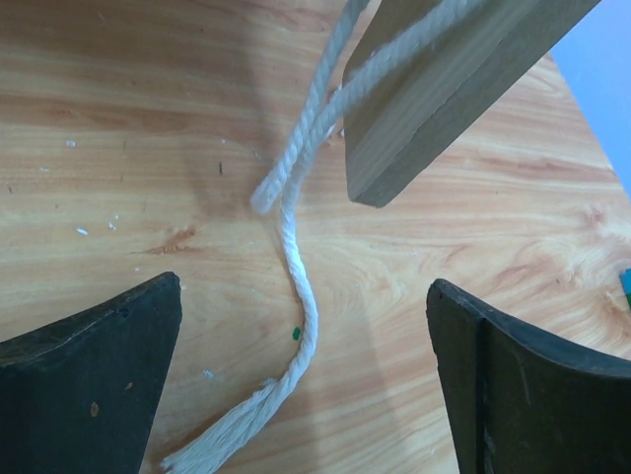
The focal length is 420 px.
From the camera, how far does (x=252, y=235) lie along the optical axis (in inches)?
7.99

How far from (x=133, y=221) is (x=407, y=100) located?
0.120 metres

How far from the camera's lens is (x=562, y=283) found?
32.5 cm

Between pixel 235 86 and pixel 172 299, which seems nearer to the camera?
pixel 172 299

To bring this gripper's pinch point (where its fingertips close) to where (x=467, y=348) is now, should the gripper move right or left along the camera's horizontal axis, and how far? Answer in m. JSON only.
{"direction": "right", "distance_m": 0.043}

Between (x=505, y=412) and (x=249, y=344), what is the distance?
11.7 centimetres

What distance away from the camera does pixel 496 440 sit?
9.0 centimetres

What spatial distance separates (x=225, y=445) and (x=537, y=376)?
121 millimetres

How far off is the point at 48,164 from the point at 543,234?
0.341m

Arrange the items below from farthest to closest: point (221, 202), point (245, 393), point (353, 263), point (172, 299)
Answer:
point (353, 263)
point (221, 202)
point (245, 393)
point (172, 299)

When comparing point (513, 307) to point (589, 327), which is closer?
point (513, 307)

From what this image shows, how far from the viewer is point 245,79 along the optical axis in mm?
243

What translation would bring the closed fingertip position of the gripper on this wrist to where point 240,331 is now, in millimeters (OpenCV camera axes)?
(-28, 23, 31)

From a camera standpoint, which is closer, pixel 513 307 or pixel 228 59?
pixel 228 59

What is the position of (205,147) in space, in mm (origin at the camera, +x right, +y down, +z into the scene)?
(-55, -44, 210)

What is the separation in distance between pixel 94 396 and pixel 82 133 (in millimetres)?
129

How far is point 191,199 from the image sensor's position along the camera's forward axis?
194 mm

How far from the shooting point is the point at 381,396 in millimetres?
203

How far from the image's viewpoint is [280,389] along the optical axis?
17.3 cm

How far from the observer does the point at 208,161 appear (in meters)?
0.208

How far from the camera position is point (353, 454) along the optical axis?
184 mm

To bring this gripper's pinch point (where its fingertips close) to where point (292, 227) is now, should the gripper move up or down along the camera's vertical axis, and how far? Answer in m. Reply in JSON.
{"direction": "up", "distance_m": 0.022}

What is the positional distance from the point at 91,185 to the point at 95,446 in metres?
0.114

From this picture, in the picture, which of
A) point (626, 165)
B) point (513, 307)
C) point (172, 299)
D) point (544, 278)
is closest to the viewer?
point (172, 299)

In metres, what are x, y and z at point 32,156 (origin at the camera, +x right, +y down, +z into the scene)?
(-0.112, -0.032, 0.167)

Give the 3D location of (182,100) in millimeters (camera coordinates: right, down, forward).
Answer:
(-67, -69, 215)

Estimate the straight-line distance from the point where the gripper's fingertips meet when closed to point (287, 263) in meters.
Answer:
0.058
